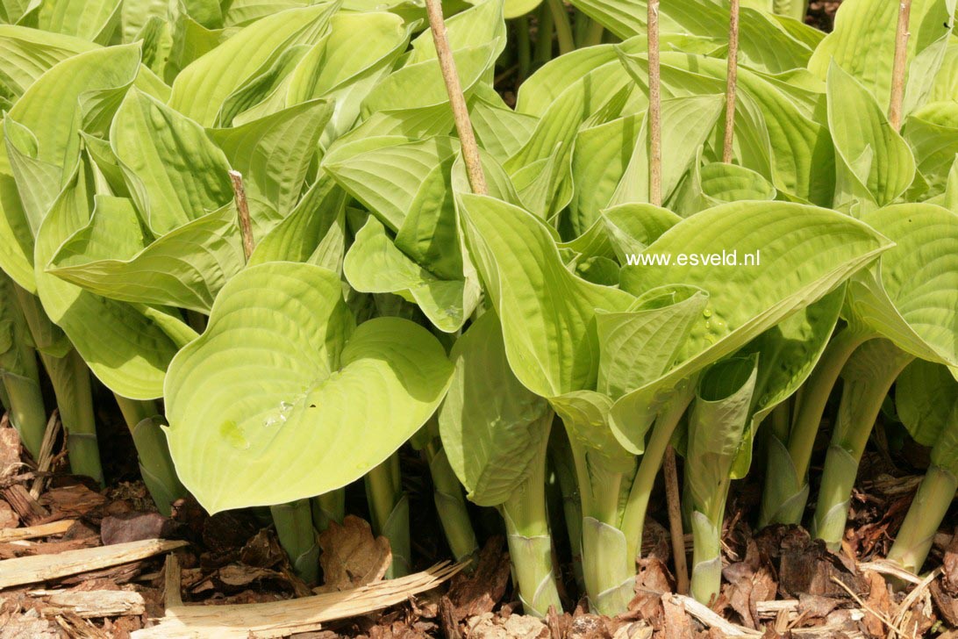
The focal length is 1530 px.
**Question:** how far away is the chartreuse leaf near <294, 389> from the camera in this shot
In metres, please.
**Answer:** 0.96 metres, roughly.

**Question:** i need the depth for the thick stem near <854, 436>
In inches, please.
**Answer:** Estimated at 43 inches.

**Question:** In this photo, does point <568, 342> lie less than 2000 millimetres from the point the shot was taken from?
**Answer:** yes

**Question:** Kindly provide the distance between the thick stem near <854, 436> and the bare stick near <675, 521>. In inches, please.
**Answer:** Around 6 inches, point to point.

